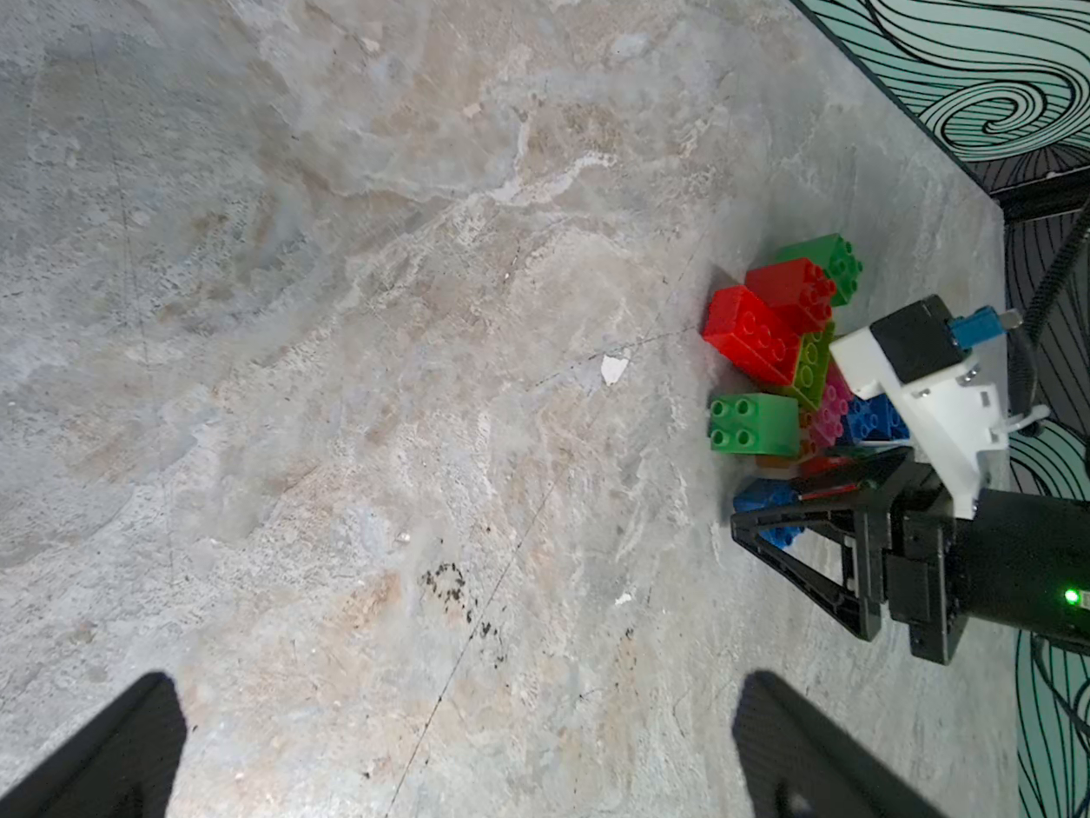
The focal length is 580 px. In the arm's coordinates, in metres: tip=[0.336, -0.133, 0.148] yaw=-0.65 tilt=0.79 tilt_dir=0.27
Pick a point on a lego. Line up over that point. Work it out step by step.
Lego: pixel (771, 358)
Spot straight below the gripper: (259, 552)
Gap right in the picture: about 0.298 m
Gap up in the picture: about 0.082 m
Picture right, in the arm's axes = (cos(yaw), sin(yaw)) = (cos(-0.65), sin(-0.65)) = (0.796, -0.605)
Picture up, in the arm's axes = (-sin(yaw), cos(yaw)) = (0.605, 0.796)
Move = gap right * picture right + gap up * picture up = 0.298 * (0.796, -0.605) + 0.082 * (0.605, 0.796) = (0.287, -0.115) m
Target = tip + move = (0.336, -0.133) + (0.287, -0.115) = (0.623, -0.248) m
Distance to move = sqrt(0.287^2 + (-0.115)^2) = 0.309 m
Lined up before the move (within 0.02 m)? 0.309 >= 0.02, so no
